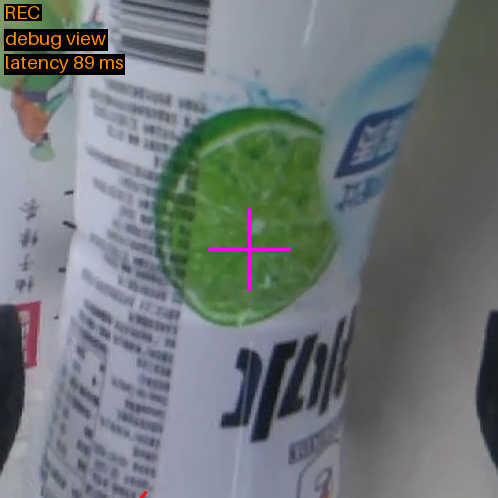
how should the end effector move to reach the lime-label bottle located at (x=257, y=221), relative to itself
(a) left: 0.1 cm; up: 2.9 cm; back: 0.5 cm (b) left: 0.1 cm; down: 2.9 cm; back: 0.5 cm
a
